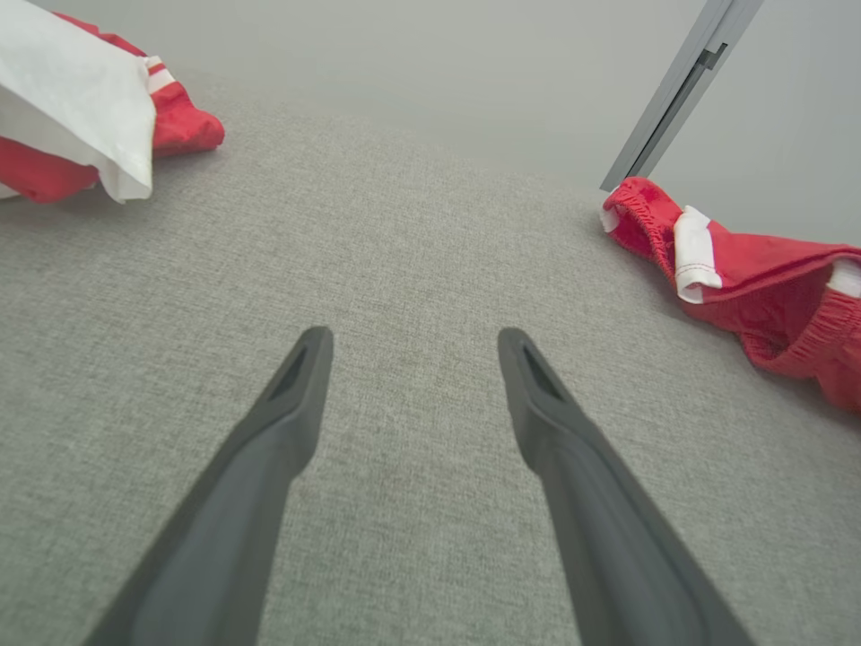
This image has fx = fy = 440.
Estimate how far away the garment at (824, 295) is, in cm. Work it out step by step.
Real size: about 7.3 cm
Edge pixels: (783, 375), (850, 246)
Apparent size = sqrt((850 - 783)^2 + (375 - 246)^2) = 145 px
Depth = focal length * real size / apparent size = 440 * 7.3 / 145 = 22.2 cm
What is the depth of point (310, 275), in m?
0.207
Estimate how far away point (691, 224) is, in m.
0.278
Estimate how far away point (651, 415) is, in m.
0.199
